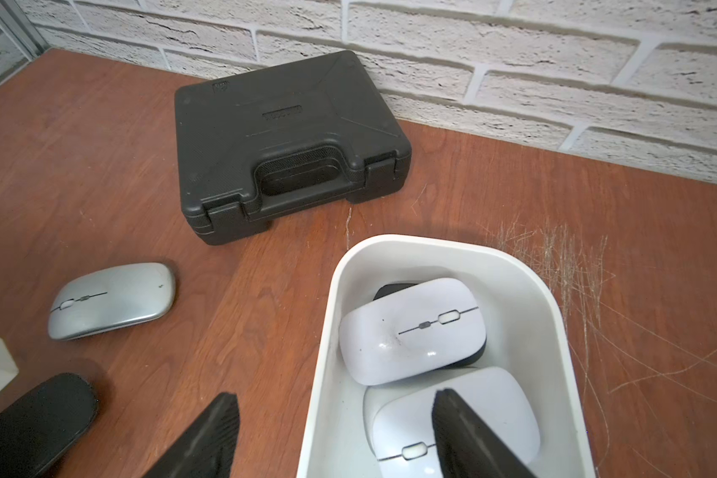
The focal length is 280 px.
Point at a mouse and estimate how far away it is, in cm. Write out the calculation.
Position in the image: (124, 295)
Opposite edges: (102, 270), (116, 328)
Size in pixels = sqrt((116 - 102)^2 + (328 - 270)^2) = 60 px
Real size ≈ 5.8 cm
Distance from the camera = focal length * real size / size in pixels = 280 * 5.8 / 60 = 27.1 cm
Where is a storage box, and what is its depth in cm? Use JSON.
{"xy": [339, 476], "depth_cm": 21.0}
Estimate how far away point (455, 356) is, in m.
0.208
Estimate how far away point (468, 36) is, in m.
0.324
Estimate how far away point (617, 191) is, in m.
0.368
